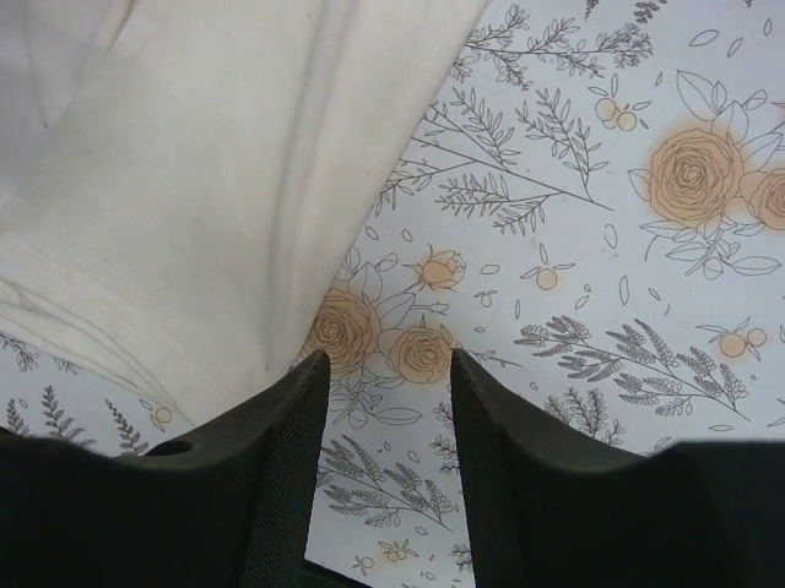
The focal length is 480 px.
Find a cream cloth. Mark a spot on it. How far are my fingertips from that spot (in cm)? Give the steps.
Where the fingertips would meet: at (388, 361), depth ~ 14.9 cm
Cream cloth: at (178, 233), depth ~ 21.3 cm
Forward = object depth - fingertip depth = 21.3 - 14.9 = 6.4 cm
Right of the fingertips ~ -9.4 cm
Down from the fingertips ~ -4.9 cm
Distance = sqrt(forward**2 + right**2 + down**2) = sqrt(6.4**2 + (-9.4)**2 + (-4.9)**2) = 12.4 cm
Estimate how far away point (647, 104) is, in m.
0.205
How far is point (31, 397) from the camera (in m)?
0.225
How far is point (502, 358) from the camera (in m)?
0.217
